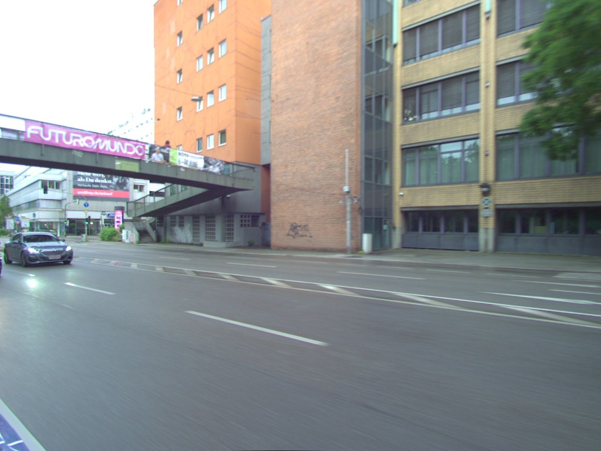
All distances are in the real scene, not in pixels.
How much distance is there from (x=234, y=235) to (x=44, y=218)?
181 feet

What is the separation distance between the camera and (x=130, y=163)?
66.4 ft

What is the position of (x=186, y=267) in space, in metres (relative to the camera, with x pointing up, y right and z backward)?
(-1.65, -4.62, -14.97)

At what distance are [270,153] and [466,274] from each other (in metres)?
23.0

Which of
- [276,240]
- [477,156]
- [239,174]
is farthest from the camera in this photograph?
[239,174]

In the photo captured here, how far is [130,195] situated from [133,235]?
119ft

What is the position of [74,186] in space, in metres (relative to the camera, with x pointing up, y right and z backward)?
(6.96, -41.33, -66.65)

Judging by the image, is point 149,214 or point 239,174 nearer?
point 239,174

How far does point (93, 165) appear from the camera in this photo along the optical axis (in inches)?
730

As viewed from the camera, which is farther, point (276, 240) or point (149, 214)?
point (149, 214)

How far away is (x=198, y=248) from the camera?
33.5m

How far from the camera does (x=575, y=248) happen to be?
20.5m

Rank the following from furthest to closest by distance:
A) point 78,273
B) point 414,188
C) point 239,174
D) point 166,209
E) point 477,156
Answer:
point 166,209
point 239,174
point 414,188
point 477,156
point 78,273

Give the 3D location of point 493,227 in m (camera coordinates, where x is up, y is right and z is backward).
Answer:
(-0.12, 11.34, -22.64)

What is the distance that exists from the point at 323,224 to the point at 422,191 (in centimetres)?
696

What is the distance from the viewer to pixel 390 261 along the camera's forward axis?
18.6 metres

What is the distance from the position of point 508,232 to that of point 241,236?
20354 millimetres

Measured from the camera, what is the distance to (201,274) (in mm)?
12277

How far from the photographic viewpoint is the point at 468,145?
80.0 ft

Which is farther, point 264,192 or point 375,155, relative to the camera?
point 264,192

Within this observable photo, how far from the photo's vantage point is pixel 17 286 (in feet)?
32.4

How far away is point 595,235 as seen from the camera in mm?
20489

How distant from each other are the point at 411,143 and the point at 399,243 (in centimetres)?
673
